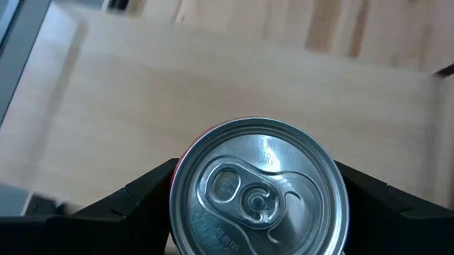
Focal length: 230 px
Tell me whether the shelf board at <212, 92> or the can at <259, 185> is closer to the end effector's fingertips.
It's the can.
